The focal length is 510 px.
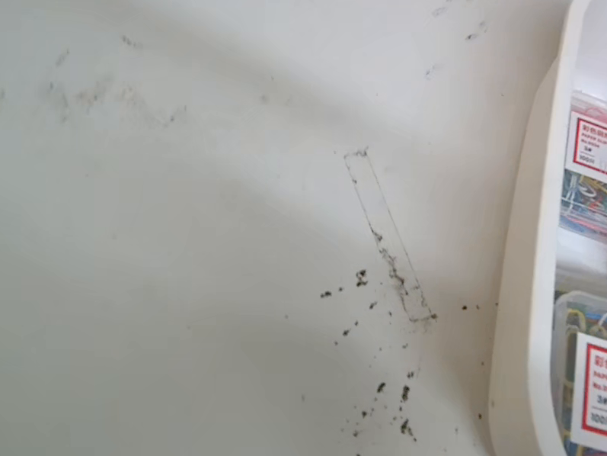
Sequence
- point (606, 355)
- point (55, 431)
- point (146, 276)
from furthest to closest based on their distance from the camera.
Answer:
point (146, 276) > point (55, 431) > point (606, 355)

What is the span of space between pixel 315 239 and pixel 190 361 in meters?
0.069

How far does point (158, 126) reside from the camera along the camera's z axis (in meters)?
0.248

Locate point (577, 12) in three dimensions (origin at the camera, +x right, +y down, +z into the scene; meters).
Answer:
(0.122, -0.090, 0.206)

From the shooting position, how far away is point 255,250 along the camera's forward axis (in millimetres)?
228

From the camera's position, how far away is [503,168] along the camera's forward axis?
257mm

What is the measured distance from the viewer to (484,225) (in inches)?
9.54

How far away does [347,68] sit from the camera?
10.73 inches

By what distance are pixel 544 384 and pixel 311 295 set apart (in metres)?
0.106

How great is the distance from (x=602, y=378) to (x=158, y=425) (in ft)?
0.522

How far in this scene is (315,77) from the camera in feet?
0.878

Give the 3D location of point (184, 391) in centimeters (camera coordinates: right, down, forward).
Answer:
(-4.2, 5.7, 20.5)

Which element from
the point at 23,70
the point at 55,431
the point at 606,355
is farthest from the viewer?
the point at 23,70

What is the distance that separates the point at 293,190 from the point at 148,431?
0.107 m

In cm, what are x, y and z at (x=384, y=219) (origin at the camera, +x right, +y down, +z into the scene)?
(4.0, -0.4, 23.9)

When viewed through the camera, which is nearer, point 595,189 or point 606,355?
point 606,355

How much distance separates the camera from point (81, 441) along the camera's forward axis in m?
0.197

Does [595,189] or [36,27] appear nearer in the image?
[595,189]

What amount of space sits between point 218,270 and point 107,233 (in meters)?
0.045

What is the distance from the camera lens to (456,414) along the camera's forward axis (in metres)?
0.207

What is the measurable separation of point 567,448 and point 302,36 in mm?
222

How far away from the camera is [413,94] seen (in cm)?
27.0

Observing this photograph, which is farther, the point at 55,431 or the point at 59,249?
the point at 59,249
